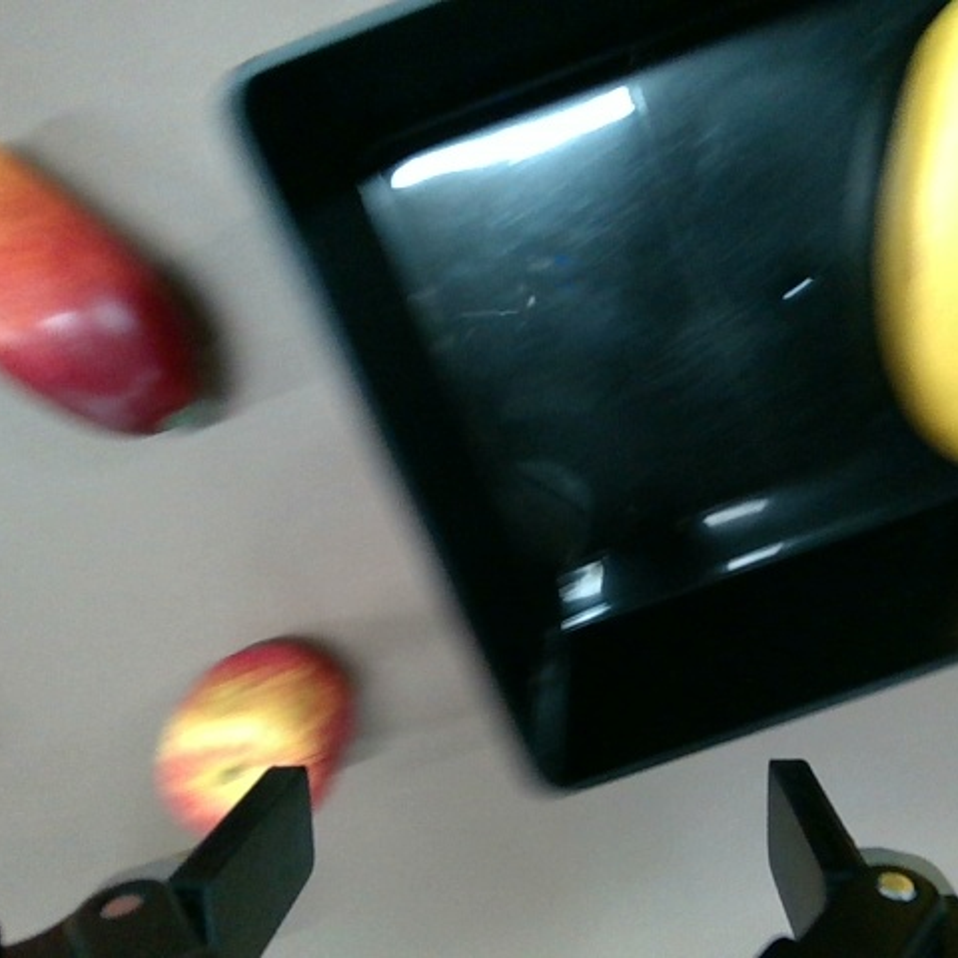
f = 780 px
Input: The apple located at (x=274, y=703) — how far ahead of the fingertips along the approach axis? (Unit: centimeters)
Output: 13.9 cm.
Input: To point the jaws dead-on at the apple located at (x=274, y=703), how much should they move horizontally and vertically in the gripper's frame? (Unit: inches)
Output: 4.6 in left, 1.4 in down.
